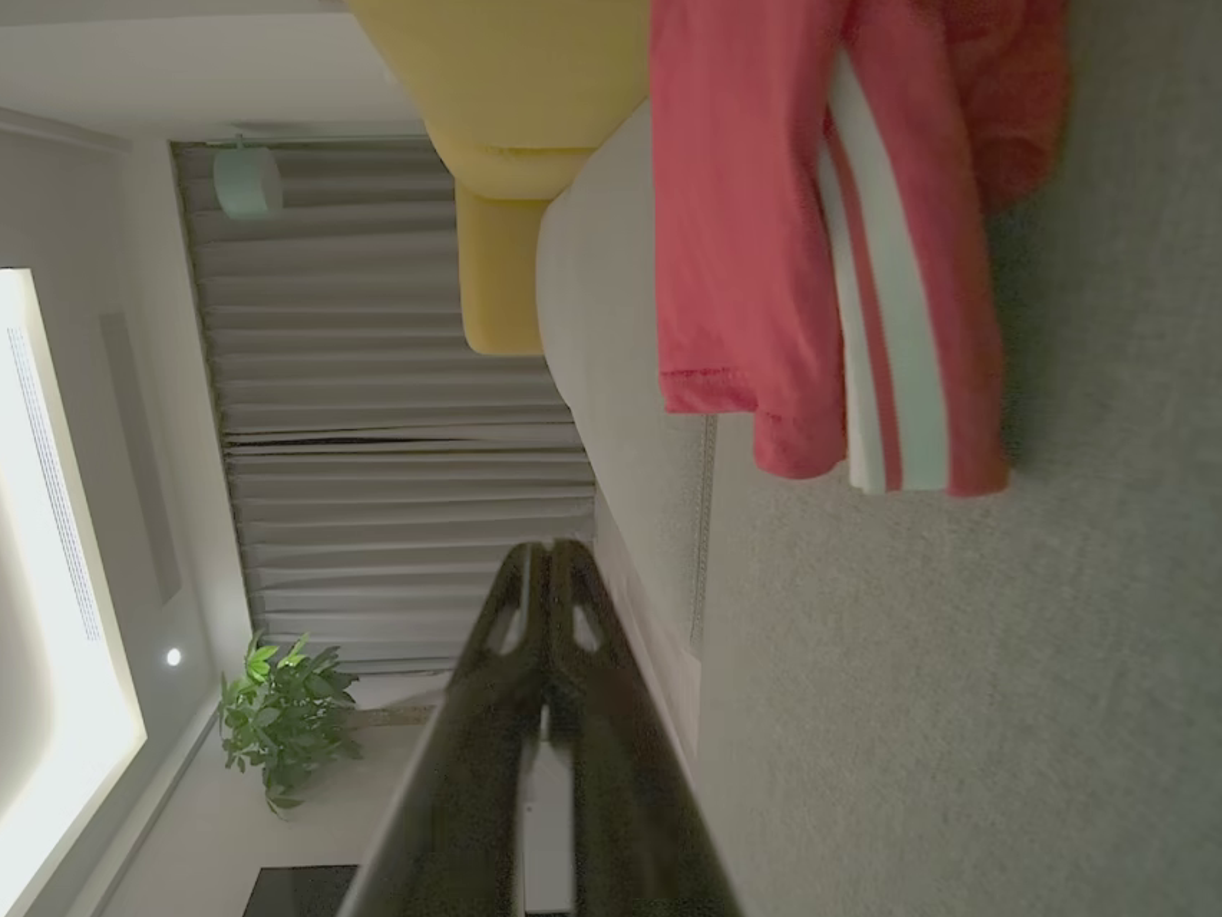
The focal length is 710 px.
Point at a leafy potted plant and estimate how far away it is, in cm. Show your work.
Pixel: (287, 716)
Edges: (286, 652), (292, 807)
Size in pixels = √((292 - 286)² + (807 - 652)²) = 155 px
Actual size ≈ 73.9 cm
Depth = focal length × actual size / size in pixels = 710 × 73.9 / 155 = 338.5 cm
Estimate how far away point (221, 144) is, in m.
3.317
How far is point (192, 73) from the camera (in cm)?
200.9
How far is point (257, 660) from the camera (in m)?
3.566
